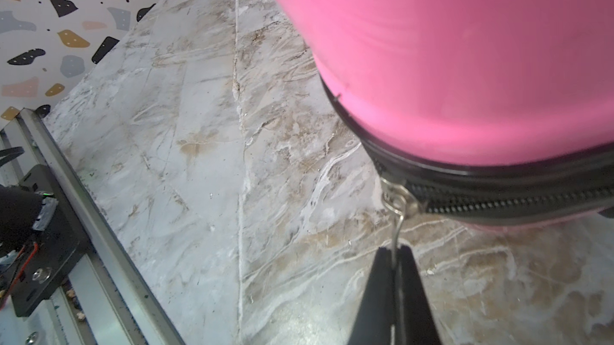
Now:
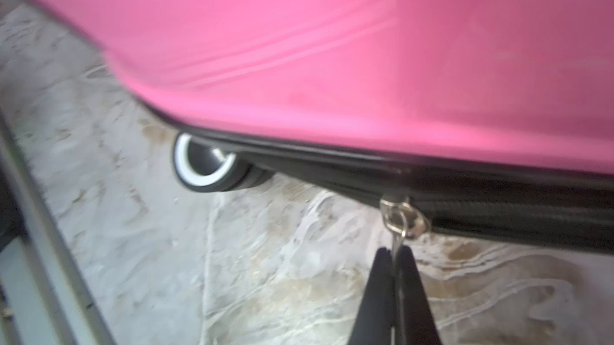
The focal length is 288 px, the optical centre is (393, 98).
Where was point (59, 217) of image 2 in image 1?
[118, 230]
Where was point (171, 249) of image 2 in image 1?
[210, 234]
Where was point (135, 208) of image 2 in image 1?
[178, 209]
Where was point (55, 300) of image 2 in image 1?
[118, 296]
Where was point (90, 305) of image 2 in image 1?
[147, 295]
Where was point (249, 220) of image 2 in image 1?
[272, 196]
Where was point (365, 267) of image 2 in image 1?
[372, 210]
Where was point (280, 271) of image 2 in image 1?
[301, 229]
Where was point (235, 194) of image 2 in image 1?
[259, 179]
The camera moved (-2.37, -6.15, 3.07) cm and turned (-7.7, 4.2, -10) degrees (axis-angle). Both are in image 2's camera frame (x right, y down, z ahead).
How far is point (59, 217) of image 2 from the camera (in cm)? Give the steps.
Match in image 1: (118, 230)
Lens distortion: small, but non-square pixels can throw off triangulation
Depth by eye: about 24.9 cm
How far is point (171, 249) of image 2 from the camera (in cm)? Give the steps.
Match in image 1: (210, 234)
Lens distortion: small, but non-square pixels can throw off triangulation
Depth by eye: about 22.0 cm
